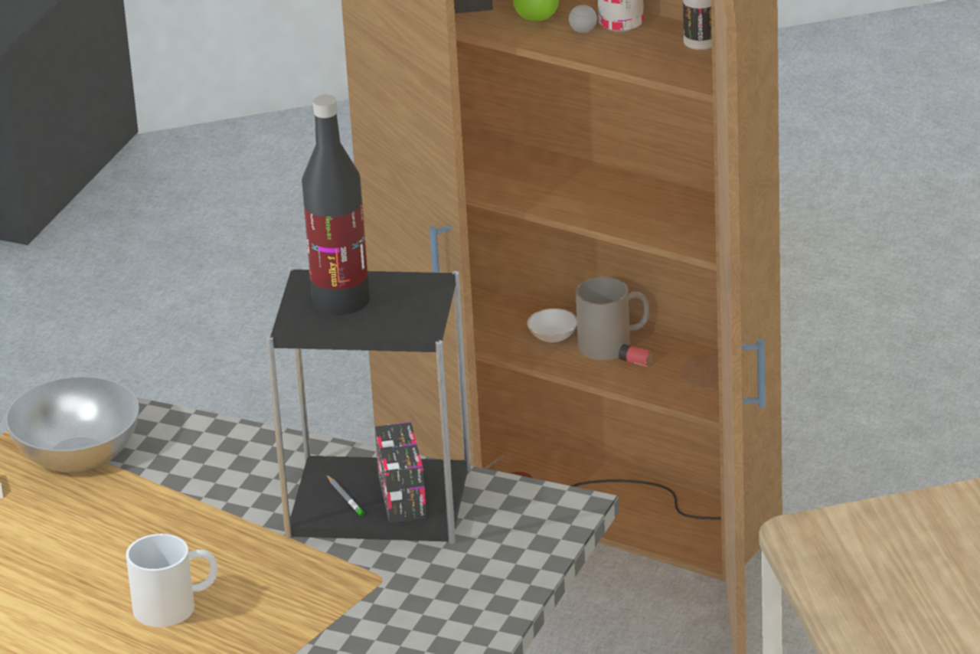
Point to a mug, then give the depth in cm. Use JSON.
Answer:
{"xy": [164, 579], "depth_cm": 500.6}

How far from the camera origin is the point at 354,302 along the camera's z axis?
5064mm

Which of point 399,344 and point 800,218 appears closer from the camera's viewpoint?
point 399,344

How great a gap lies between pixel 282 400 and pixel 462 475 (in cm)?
153.3

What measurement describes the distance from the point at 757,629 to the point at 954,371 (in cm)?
81.5

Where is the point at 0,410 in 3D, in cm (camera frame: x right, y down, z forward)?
(-85.8, 14.6, 678.7)

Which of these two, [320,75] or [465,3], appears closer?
[465,3]

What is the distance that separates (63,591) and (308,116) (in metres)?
2.613

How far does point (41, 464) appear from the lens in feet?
17.445

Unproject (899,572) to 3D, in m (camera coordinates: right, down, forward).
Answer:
(0.580, 0.348, 5.491)

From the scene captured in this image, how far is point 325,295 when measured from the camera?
5.056m

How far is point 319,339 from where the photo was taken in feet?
16.478

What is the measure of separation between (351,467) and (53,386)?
0.452 metres

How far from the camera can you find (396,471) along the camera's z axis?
514.5 centimetres

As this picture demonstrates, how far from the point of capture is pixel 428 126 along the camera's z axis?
593.7 centimetres

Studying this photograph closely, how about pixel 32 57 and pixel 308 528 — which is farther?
pixel 32 57

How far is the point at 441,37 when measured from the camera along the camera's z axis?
5.800 m

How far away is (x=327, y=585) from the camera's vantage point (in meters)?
5.105

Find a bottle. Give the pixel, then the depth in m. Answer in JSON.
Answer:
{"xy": [334, 219], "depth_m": 4.989}
